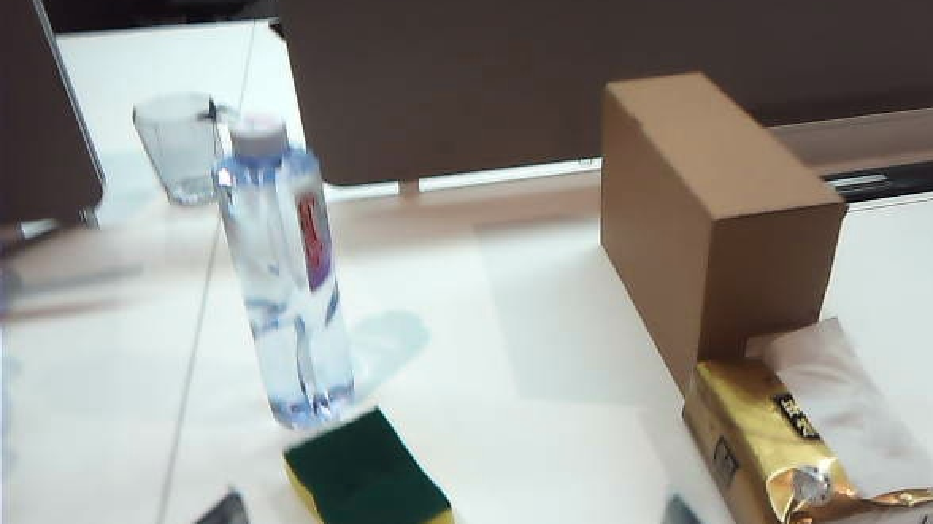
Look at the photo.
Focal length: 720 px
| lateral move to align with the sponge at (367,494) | left by 8.8 cm |
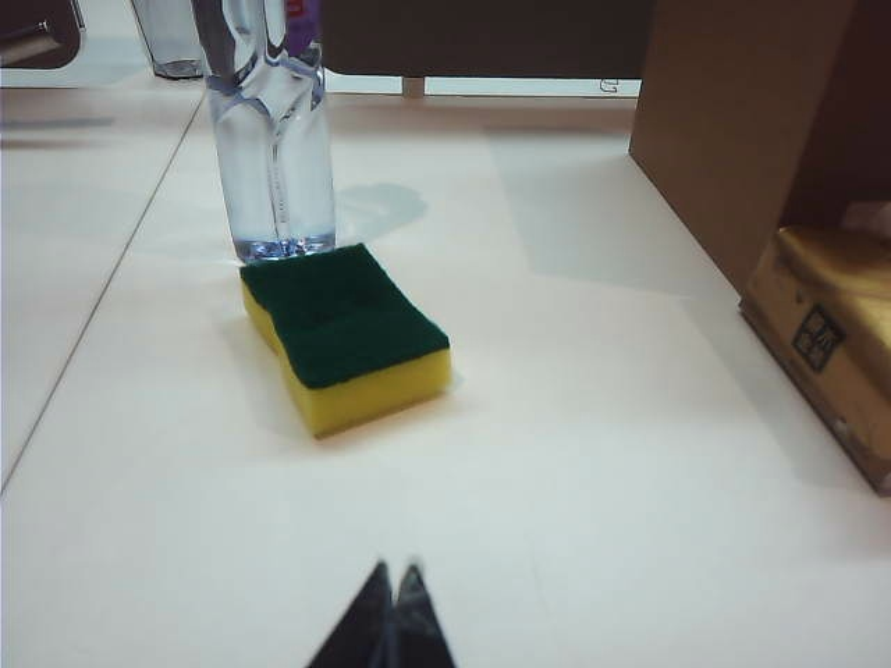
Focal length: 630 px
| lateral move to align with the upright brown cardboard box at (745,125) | right by 17.4 cm |
